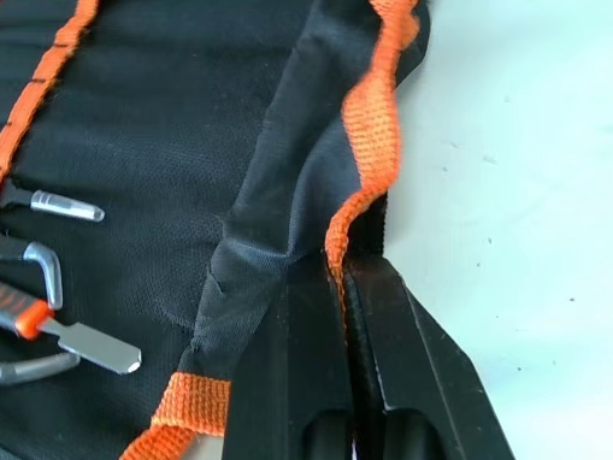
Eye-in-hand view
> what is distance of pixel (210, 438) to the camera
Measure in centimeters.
9.4
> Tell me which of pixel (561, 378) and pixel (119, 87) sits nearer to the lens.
pixel (561, 378)
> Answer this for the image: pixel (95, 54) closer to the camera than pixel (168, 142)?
No
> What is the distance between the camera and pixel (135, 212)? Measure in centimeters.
12.7
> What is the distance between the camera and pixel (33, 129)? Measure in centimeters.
15.8
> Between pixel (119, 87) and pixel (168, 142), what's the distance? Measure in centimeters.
3.7
